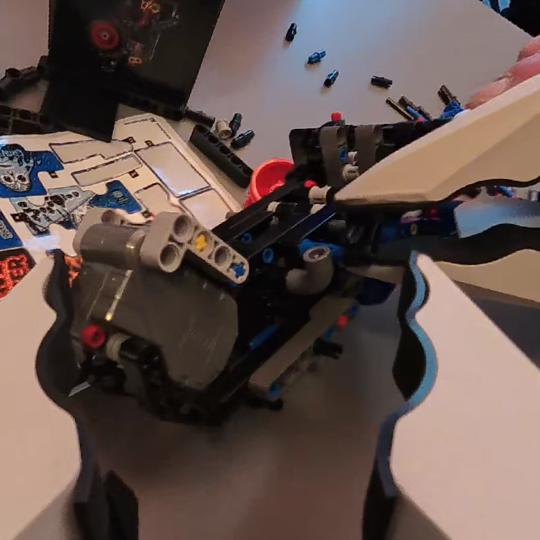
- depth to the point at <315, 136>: 7 in
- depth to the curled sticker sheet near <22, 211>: 7 in
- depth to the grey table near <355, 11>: 18 in
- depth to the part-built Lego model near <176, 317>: 5 in
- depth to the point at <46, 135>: 9 in
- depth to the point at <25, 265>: 7 in
